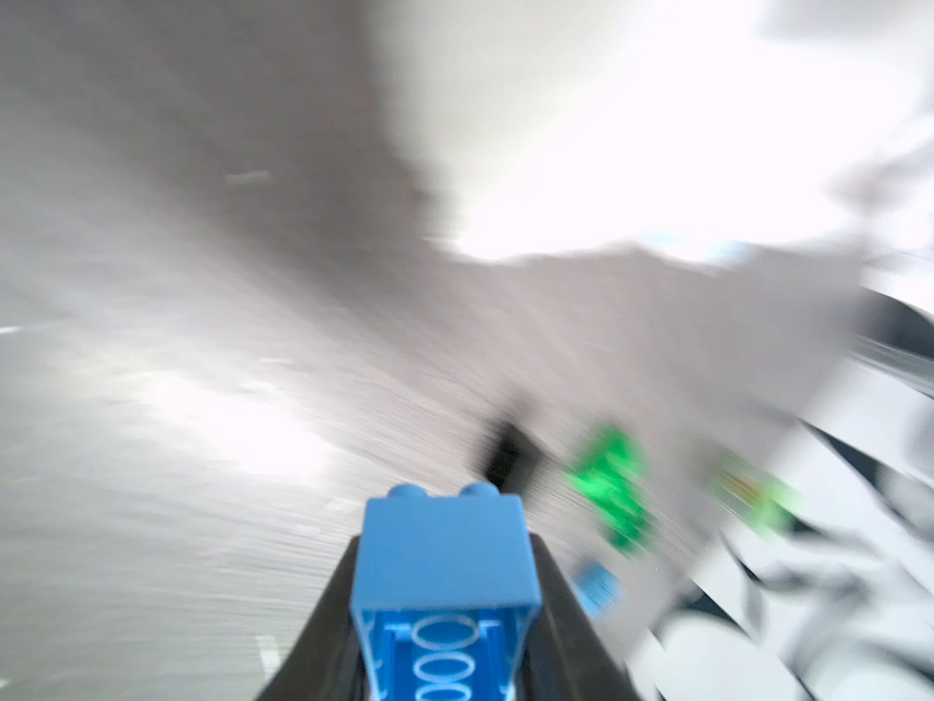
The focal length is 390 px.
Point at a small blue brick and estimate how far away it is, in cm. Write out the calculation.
Position in the image: (447, 594)
Opposite edges: (352, 592), (540, 592)
Size in the image = 540 - 352 = 188 px
True size ≈ 3.0 cm
Depth = focal length · true size / size in the image = 390 · 3.0 / 188 = 6.2 cm
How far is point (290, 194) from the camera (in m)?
0.123
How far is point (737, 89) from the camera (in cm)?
6.7
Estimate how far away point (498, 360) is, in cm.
20.2
